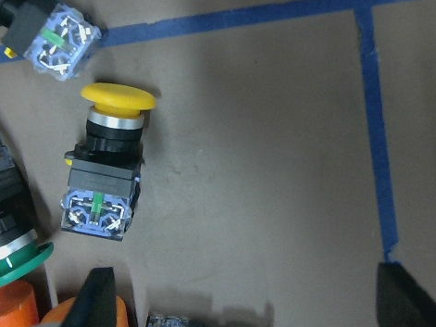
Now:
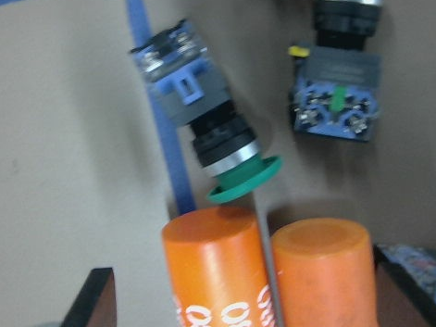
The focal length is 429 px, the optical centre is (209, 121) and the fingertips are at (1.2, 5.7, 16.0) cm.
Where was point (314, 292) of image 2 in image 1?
out of view
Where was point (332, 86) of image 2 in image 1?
[92, 193]
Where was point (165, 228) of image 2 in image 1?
out of view
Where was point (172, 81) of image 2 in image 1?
out of view
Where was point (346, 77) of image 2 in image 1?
[102, 186]
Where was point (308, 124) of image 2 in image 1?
[73, 222]
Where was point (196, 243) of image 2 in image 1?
out of view
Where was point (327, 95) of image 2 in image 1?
[88, 200]
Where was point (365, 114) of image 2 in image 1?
[118, 216]
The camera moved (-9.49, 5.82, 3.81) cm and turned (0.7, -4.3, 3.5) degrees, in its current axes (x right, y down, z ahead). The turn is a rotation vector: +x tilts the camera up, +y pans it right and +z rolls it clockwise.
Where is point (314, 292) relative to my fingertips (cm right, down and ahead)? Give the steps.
Same point in image 1: out of view, so can't triangulate
Depth ≈ 18.0 cm
Right of the camera = (x − centre x) × depth ÷ focal length = (314 − 209) × 18.0 ÷ 429 = 4.4 cm
Down from the camera = (y − centre y) × depth ÷ focal length = (292 − 121) × 18.0 ÷ 429 = 7.2 cm
Offset = (right, down, depth) − fingertips = (4.4, 7.2, 18.0) − (1.2, 5.7, 16.0) = (3.2, 1.5, 2.0) cm
Between the fingers? no
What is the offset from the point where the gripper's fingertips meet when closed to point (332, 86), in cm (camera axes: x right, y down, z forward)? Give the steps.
Same point in image 1: (92, 193)
Lens distortion: small
Corrected for the turn = (92, 193) rotated by (-0.7, 4.3, -3.5) degrees = (130, 203)
Parallax in x = 130 − 332 = -202 px
Pixels from centre = 130 − 209 = -79 px
Depth = (focal length × move right − pixels from centre × move ahead) ÷ parallax = (429 × (-9.49) − (-79) × 3.81) ÷ (-202) = (-4071.21 − (-300.99)) ÷ (-202) = -3770.22 ÷ (-202) = 18.7 cm
Right of the camera = (x − centre x) × depth ÷ focal length = (332 − 209) × 18.7 ÷ 429 = 5.4 cm
Down from the camera = (y − centre y) × depth ÷ focal length = (86 − 121) × 18.7 ÷ 429 = -1.5 cm
Offset = (right, down, depth) − fingertips = (5.4, -1.5, 18.7) − (1.2, 5.7, 16.0) = (4.2, -7.2, 2.7) cm
Between the fingers? no
